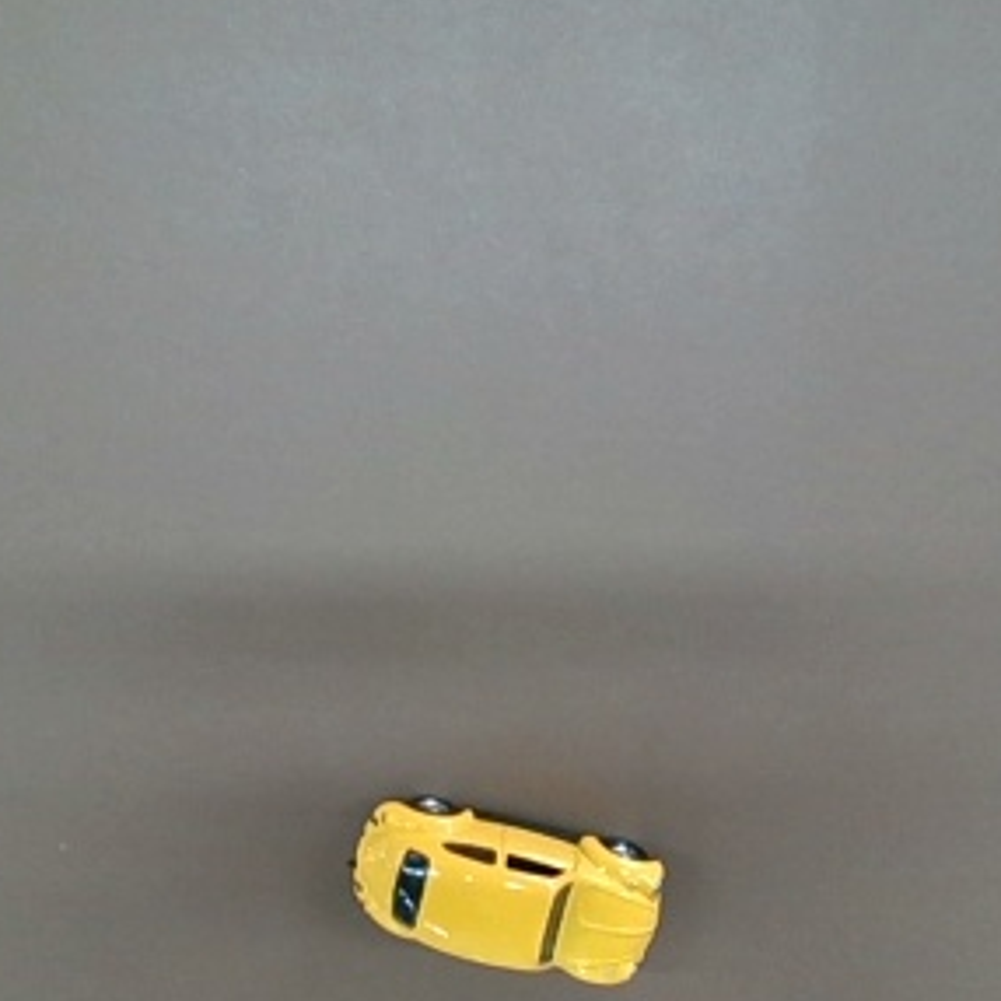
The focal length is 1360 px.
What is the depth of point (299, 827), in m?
0.481
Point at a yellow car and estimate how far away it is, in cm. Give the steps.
Pixel: (470, 883)
Edges: (356, 857), (657, 924)
Size in pixels = √((657 − 356)² + (924 − 857)²) = 308 px
True size ≈ 10.4 cm
Depth = focal length × true size ÷ size in pixels = 1360 × 10.4 ÷ 308 = 45.9 cm
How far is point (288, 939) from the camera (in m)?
0.487
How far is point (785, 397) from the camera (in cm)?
45.2
